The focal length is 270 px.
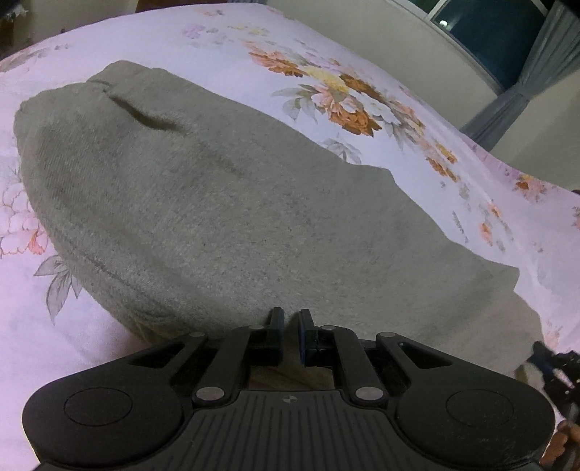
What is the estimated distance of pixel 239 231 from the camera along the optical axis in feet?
0.552

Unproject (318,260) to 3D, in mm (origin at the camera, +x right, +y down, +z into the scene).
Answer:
(20, 7, 185)

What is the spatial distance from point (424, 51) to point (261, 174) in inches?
74.66

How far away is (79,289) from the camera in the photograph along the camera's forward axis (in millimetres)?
115

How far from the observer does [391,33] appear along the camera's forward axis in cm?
124.7

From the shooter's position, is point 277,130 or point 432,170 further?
point 432,170

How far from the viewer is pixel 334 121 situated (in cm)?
35.8

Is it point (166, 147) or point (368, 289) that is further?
point (368, 289)

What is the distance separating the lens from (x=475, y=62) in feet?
3.901

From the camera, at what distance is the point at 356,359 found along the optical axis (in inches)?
3.07

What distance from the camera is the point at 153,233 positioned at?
5.55 inches

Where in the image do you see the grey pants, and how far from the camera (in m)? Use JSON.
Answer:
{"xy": [232, 203], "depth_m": 0.174}

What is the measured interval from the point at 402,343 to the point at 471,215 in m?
0.482

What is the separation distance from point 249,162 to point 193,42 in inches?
12.71

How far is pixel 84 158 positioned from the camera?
0.128 metres

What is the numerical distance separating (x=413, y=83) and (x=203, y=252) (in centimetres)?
195.5

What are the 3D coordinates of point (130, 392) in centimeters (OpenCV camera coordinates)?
(-4.1, 3.6, 5.3)

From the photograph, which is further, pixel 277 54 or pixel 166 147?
pixel 277 54

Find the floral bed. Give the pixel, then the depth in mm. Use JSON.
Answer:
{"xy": [344, 67], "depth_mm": 602}
